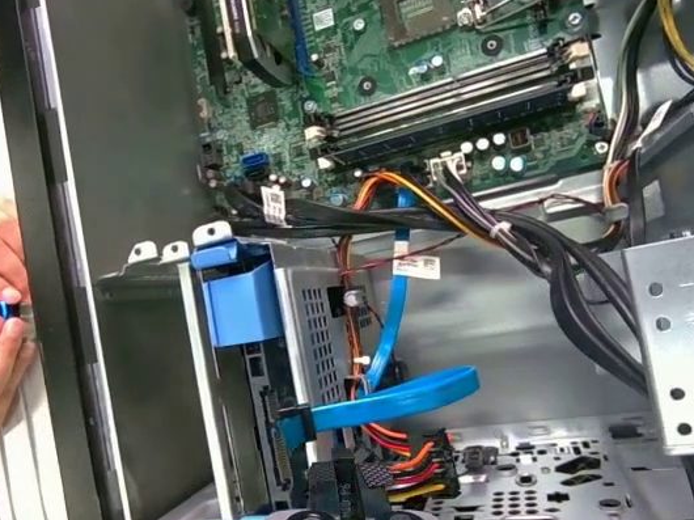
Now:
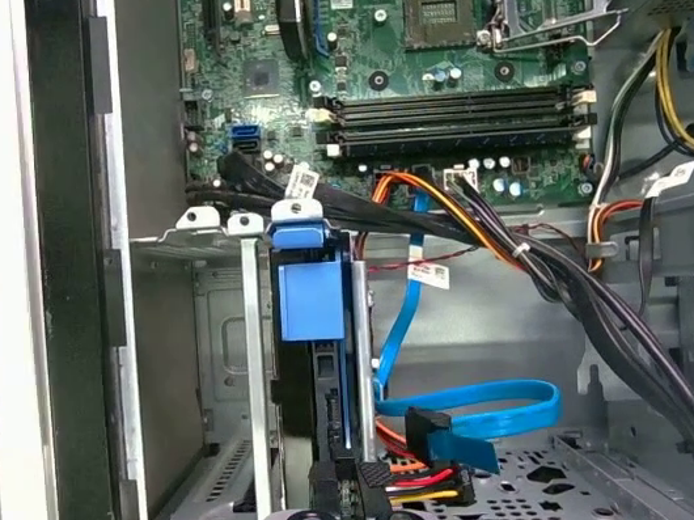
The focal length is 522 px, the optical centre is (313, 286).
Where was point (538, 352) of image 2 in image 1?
hidden
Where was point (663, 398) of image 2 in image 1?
[629, 373]
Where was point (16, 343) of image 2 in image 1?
hidden
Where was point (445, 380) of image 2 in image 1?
[481, 371]
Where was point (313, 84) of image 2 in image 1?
[307, 104]
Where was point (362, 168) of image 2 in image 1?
[357, 173]
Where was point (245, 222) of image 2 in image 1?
[175, 249]
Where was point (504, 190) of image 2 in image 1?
[505, 168]
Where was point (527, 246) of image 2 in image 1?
[506, 225]
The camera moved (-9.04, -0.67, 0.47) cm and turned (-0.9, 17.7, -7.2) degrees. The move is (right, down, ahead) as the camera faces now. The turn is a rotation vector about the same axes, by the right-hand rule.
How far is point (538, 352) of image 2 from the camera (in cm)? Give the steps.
In image 1: hidden, so can't triangulate
Estimated depth ≈ 32.9 cm
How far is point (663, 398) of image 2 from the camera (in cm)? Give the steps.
In image 1: (629, 373)
Lens distortion: small
Corrected for the turn = (629, 373) rotated by (0.9, -17.7, 7.2) degrees = (427, 380)
Shift in x = 427 - 663 = -236 px
Pixels from centre = 427 - 313 = 114 px
Depth = (focal length × move right - pixels from centre × move ahead) / shift = (522 × (-9.04) - 114 × 0.47) / (-236) = (-4718.88 - 53.58) / (-236) = -4772.46 / (-236) = 20.2 cm
